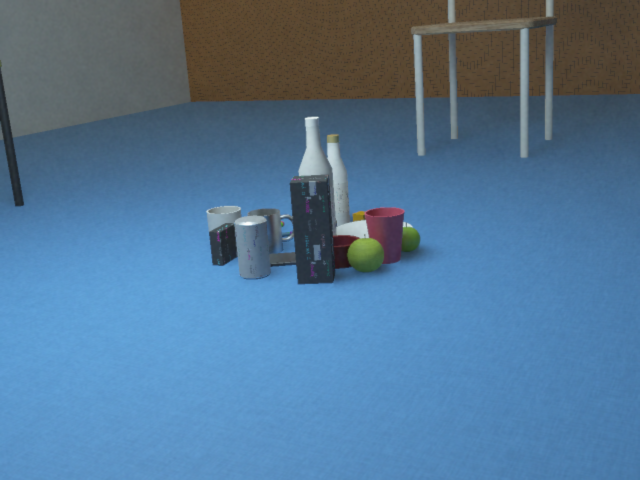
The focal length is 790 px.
Camera-to-can at (252, 247) range? A rough figure will do. Use a full sentence.
Answer:
From the viewpoint of this photo, the can at (252, 247) is 5 ft away.
How far away from the viewer does the cup at (386, 231) sit? A rough figure will do. Use a full sentence.
Answer:
The distance from the camera to the cup at (386, 231) comes out to 5 ft.
Checking: how far is the surface at (549, 80) from the cup at (386, 231)? A rough figure will do. Use a full sentence.
Answer:
As the crow flies, the surface at (549, 80) to the cup at (386, 231) is 5 ft.
